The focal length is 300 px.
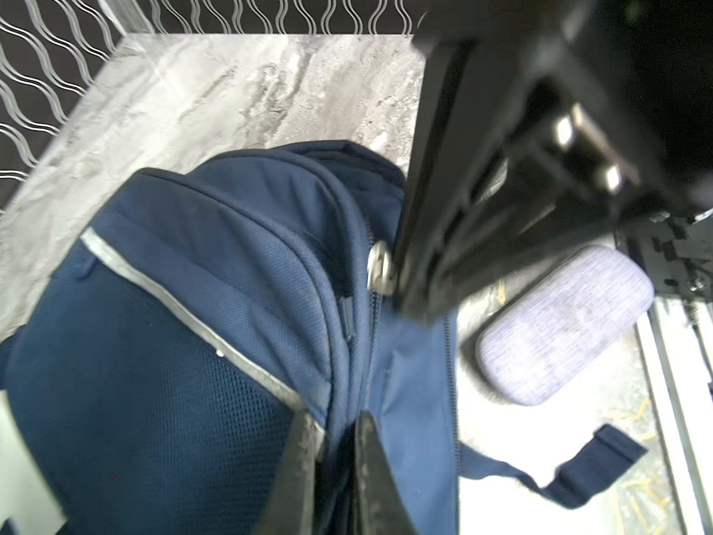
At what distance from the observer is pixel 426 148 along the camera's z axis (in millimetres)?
98

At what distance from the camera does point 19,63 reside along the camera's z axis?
37.8cm

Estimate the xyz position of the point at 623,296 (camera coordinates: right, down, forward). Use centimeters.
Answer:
(20.9, 2.1, 24.8)

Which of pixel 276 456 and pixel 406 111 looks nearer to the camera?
pixel 276 456

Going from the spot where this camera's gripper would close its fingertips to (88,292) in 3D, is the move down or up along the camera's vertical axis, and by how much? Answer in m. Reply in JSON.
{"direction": "up", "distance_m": 0.035}

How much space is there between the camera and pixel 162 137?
38.2cm

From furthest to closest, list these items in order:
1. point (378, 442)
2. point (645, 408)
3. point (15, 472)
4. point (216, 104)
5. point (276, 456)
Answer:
point (216, 104), point (645, 408), point (15, 472), point (276, 456), point (378, 442)

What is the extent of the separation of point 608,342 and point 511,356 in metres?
0.075

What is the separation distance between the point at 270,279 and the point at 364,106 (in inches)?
13.03

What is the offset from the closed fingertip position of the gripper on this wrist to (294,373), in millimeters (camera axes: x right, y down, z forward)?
(-17, -14, 6)

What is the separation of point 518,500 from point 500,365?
0.301ft

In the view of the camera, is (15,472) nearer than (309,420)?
No

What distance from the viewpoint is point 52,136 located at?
15.64 inches

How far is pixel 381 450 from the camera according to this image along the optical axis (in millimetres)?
75

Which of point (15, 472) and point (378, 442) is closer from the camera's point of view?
point (378, 442)

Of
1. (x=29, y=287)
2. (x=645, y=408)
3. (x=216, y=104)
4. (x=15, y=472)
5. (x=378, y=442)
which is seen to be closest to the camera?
(x=378, y=442)

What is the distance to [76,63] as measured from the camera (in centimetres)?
43.0

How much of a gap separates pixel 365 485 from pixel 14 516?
26.5 cm

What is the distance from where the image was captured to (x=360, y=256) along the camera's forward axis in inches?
4.56

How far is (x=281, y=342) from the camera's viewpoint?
10.9cm

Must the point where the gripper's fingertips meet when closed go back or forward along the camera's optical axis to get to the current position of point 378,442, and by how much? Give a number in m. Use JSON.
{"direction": "back", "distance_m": 0.018}

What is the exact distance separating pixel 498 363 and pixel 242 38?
1.751 feet

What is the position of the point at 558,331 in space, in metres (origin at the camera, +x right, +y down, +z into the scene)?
(0.154, 0.046, 0.239)

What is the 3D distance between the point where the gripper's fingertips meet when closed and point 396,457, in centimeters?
3.1

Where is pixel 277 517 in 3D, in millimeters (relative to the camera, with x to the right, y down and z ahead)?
(-15, 45, 58)

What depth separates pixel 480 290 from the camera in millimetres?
110

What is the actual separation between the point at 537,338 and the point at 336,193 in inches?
7.87
